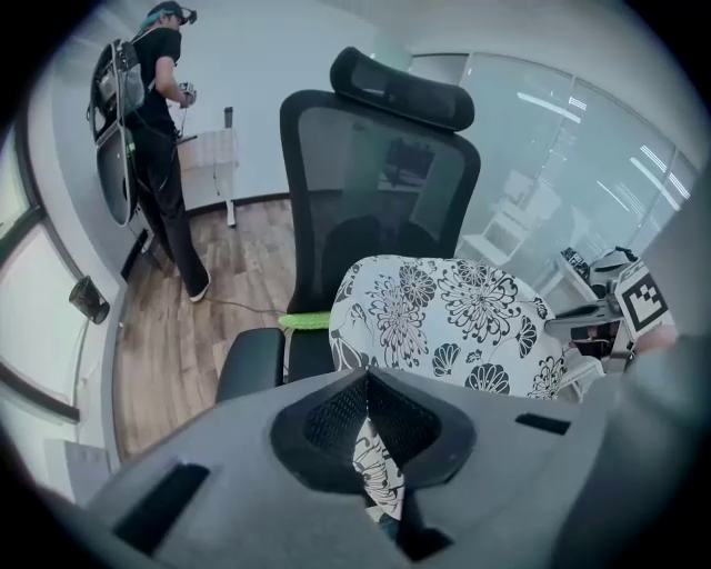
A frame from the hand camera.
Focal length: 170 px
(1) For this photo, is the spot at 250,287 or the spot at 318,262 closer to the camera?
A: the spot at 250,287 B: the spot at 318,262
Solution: B
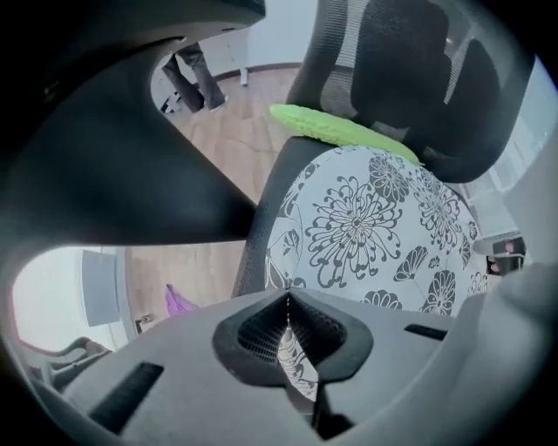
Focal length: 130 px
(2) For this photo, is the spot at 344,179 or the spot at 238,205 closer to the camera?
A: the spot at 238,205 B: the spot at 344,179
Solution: A
